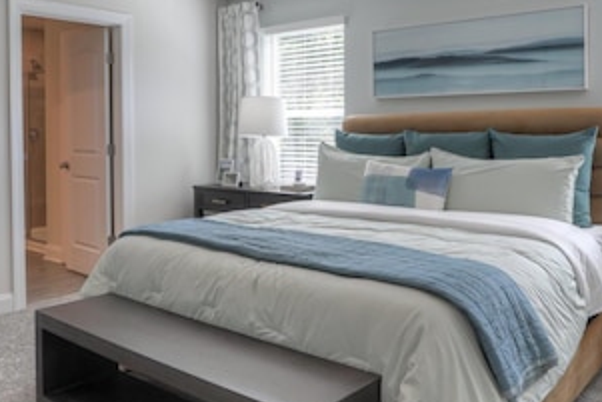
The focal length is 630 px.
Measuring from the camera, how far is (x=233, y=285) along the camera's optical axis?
7.94 ft

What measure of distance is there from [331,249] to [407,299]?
630 mm

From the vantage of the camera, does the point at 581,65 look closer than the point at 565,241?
No

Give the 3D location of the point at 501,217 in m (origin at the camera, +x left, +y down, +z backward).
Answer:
(-1.01, 0.08, -3.11)

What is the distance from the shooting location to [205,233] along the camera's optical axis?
2886 millimetres

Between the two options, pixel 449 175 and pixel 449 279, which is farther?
pixel 449 175

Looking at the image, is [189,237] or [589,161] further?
[589,161]

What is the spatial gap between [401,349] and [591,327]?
1.38 m

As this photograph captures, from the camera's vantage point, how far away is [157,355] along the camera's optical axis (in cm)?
218

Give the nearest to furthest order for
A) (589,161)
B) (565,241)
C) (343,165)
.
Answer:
1. (565,241)
2. (589,161)
3. (343,165)

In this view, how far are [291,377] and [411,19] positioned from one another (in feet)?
10.4

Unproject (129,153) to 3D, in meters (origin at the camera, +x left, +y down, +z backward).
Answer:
(1.34, -0.38, -4.96)

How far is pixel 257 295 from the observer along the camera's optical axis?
232 cm

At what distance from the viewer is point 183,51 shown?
17.3 feet

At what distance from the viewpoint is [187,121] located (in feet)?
17.6

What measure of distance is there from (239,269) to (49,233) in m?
4.42

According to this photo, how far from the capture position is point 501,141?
144 inches

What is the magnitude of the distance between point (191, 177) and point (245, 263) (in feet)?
10.2

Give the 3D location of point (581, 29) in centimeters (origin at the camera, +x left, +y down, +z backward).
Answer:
(-169, -104, -366)

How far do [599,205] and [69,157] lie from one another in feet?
14.1

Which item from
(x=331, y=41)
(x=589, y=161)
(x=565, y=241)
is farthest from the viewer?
(x=331, y=41)

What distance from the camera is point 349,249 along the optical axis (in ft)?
8.33

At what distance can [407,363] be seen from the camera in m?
1.88
